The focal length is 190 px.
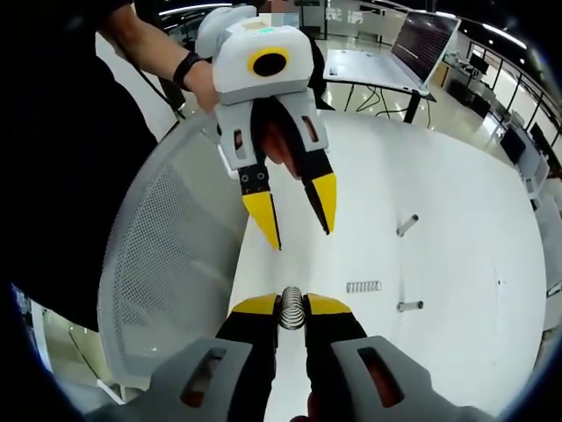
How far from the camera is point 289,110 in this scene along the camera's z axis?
137 mm

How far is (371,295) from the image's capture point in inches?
9.48

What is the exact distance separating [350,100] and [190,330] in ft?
7.33

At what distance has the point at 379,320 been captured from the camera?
22.0cm

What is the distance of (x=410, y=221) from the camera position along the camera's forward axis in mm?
240

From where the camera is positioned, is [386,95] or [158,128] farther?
[386,95]

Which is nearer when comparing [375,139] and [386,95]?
[375,139]

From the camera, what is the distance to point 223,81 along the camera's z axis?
0.10 metres

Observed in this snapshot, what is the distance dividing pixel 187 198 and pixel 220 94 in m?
0.20

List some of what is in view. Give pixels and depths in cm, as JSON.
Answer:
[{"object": "loose spring", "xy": [364, 286], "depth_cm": 24.9}]

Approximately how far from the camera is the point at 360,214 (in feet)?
1.01

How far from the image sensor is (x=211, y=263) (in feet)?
1.00

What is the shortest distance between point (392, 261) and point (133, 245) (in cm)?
37.9

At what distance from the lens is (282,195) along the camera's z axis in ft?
1.11

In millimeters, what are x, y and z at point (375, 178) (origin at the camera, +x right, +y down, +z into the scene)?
(175, -74, 343)

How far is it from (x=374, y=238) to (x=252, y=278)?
0.678 ft

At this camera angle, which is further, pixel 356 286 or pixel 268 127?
pixel 356 286

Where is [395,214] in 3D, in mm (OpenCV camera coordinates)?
(196, -1, 302)
